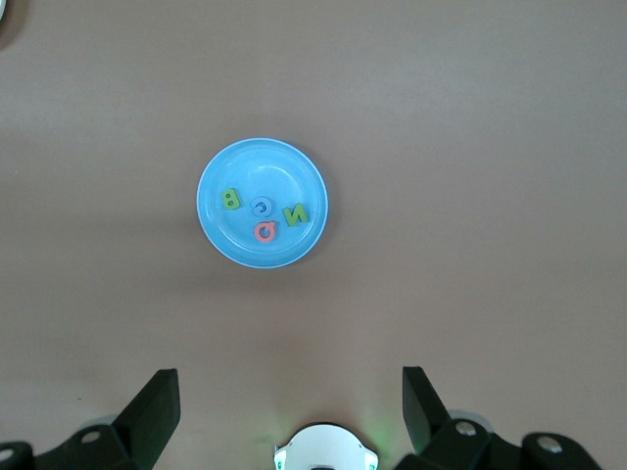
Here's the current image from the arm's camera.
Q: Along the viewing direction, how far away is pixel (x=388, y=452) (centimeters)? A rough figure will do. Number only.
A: 69
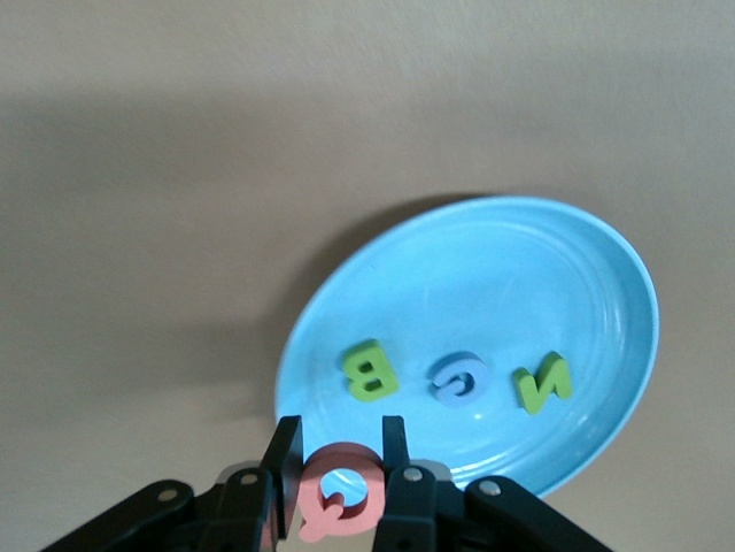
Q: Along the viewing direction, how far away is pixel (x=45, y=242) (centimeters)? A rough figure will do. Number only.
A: 18
